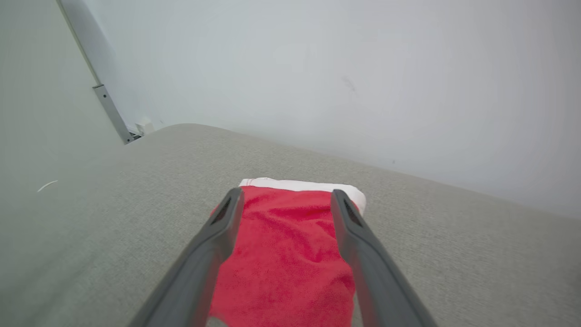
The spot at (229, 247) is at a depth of 8.4 cm.
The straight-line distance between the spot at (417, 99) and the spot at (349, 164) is 21.8 cm.
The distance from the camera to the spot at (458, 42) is 36.4 cm.
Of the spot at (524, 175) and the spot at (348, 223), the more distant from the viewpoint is the spot at (524, 175).
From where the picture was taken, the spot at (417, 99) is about 44.4 cm away.
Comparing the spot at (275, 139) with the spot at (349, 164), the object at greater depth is the spot at (275, 139).
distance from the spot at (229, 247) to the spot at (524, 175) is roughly 58.2 cm
